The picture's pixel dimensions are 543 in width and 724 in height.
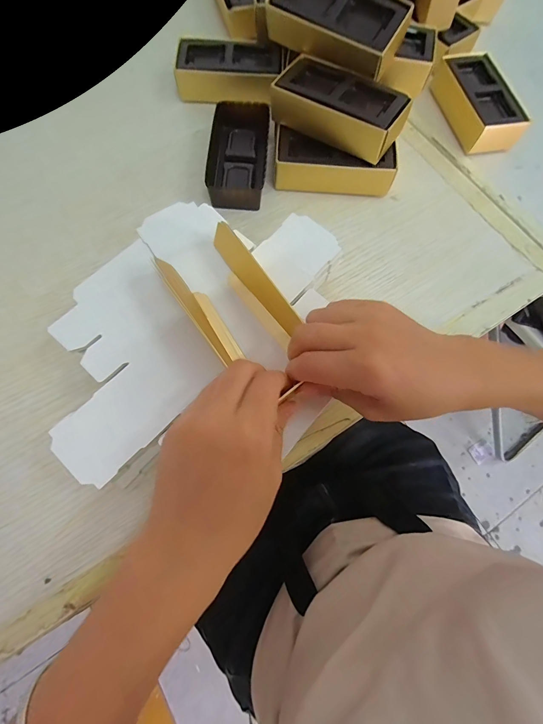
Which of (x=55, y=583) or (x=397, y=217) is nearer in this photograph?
(x=55, y=583)

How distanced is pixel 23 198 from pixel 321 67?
31.0cm

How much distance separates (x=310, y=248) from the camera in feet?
0.86

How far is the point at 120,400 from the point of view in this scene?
8.67 inches

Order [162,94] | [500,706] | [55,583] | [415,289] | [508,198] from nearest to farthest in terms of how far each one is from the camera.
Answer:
[500,706] → [55,583] → [415,289] → [508,198] → [162,94]

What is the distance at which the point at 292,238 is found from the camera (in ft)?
0.86

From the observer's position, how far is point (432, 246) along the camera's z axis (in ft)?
1.05

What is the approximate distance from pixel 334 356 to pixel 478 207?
11.15 inches

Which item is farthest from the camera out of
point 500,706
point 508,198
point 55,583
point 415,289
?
point 508,198

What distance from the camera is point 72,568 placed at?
22.2 centimetres

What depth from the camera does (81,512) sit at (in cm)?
23.2

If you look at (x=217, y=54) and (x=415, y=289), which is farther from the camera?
(x=217, y=54)

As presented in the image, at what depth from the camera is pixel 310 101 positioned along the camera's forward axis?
28.2 cm

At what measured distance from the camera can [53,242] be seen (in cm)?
30.1

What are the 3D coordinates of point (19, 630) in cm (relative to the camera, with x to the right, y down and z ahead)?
(-16.3, 17.3, 20.8)

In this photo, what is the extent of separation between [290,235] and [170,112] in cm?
23.5

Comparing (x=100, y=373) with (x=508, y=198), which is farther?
(x=508, y=198)

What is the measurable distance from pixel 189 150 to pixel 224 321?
8.80 inches

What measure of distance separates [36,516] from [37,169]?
0.33 metres

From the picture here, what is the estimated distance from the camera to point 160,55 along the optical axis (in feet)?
1.30

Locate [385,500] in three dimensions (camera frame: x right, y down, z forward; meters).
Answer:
(0.130, 0.157, 0.366)

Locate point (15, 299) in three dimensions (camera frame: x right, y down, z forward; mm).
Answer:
(-224, -55, 282)

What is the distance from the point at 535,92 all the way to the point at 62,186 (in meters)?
0.58
